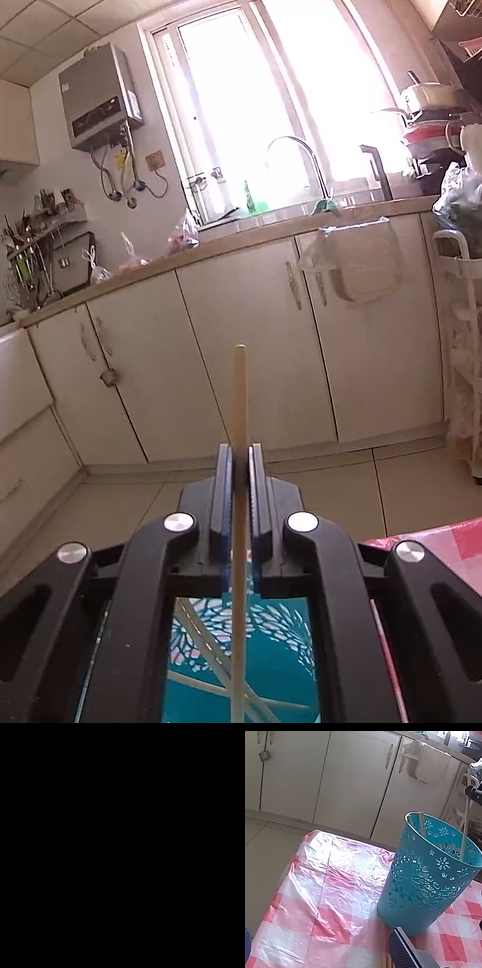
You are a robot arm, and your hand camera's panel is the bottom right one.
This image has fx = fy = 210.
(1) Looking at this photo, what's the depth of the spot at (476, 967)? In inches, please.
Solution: 12
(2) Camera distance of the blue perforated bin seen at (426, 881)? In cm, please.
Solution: 26
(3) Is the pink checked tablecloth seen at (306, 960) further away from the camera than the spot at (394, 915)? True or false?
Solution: false
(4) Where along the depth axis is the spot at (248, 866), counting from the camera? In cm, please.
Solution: 92
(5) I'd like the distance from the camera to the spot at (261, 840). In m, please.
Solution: 1.12
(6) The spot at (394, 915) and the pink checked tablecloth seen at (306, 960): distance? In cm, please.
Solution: 15
